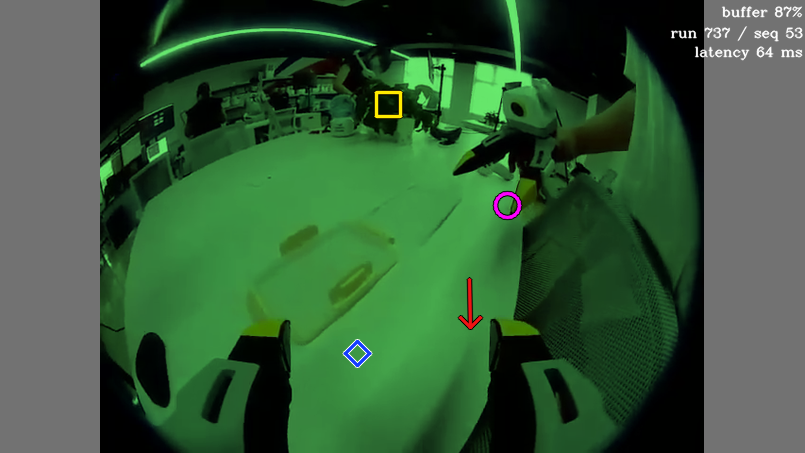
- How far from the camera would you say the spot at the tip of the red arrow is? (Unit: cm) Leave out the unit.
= 18.5
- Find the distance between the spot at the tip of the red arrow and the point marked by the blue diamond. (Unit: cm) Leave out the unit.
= 11.9
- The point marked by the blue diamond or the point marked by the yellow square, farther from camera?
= point marked by the yellow square
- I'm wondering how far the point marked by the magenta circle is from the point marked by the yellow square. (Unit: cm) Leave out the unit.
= 59.2
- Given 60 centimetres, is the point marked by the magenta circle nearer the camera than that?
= yes
